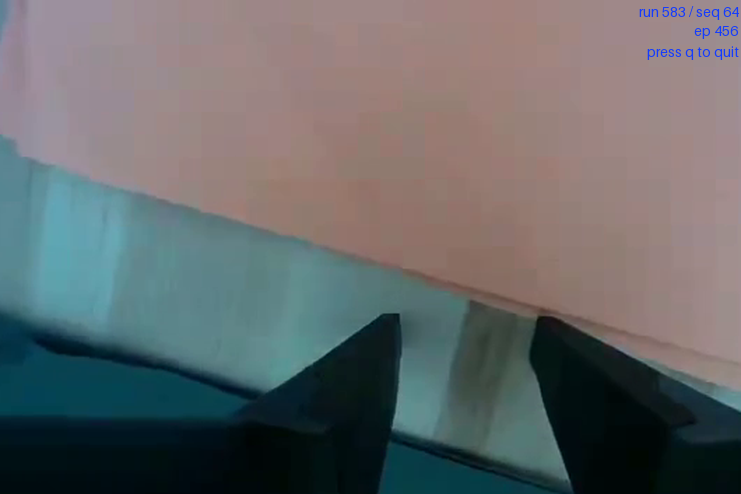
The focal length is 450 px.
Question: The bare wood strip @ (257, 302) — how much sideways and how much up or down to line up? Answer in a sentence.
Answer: For the TCP to aim directly at the bare wood strip @ (257, 302), the required in-plane correction is 5.1 centimeters to the left and 0.8 centimeters up.

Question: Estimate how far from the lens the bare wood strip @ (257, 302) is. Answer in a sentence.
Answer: The camera sees the bare wood strip @ (257, 302) at a depth of 10.8 centimeters.

